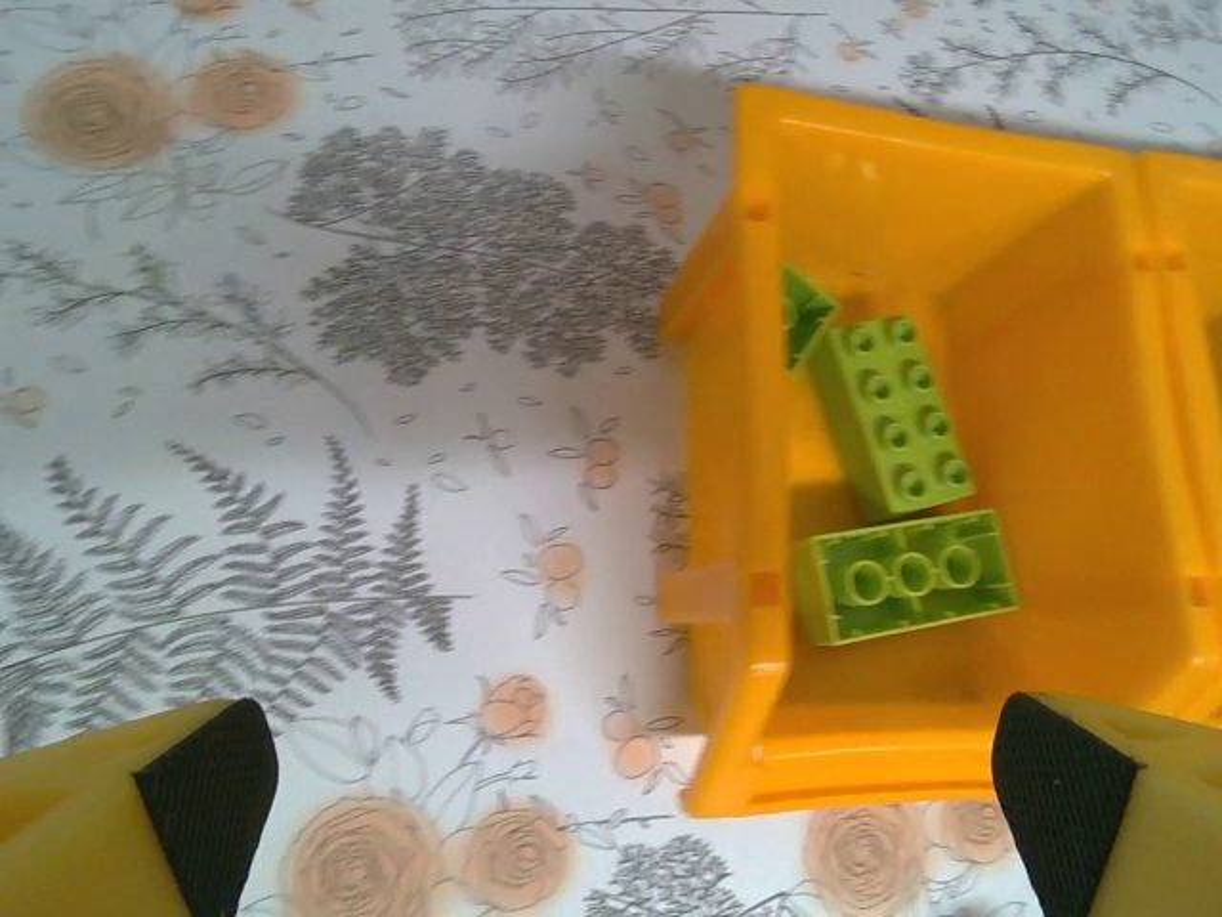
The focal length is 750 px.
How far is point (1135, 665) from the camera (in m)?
0.193
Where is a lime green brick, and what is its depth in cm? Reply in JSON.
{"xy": [808, 306], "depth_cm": 23.6}
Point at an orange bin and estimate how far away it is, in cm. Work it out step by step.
Location: (1054, 266)
Opposite edges: (940, 125), (940, 797)
Size in the image = 797 − 125 = 672 px
Actual size ≈ 17.9 cm
Depth = focal length × actual size / size in the image = 750 × 17.9 / 672 = 20.0 cm
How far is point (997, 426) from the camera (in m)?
0.243
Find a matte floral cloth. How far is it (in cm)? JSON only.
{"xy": [340, 453], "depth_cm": 22.0}
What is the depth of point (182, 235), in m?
0.225
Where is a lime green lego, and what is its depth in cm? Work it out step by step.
Location: (936, 572)
Opposite edges: (894, 525), (911, 628)
Size in the image = √((911 − 894)² + (628 − 525)²) = 104 px
Actual size ≈ 3.1 cm
Depth = focal length × actual size / size in the image = 750 × 3.1 / 104 = 22.4 cm
